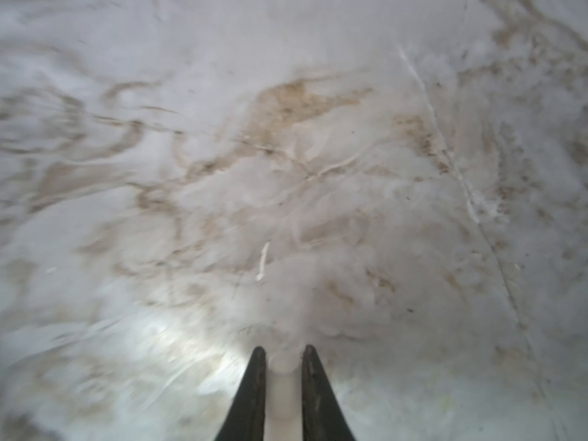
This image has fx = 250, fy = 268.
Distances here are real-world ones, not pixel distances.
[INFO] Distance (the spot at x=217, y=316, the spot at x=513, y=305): 14.1 centimetres.
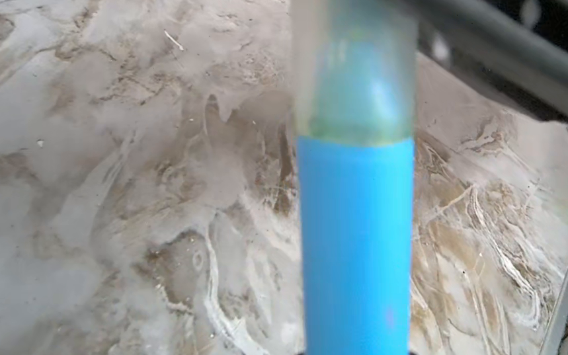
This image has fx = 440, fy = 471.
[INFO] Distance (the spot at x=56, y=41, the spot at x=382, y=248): 26.9 centimetres.
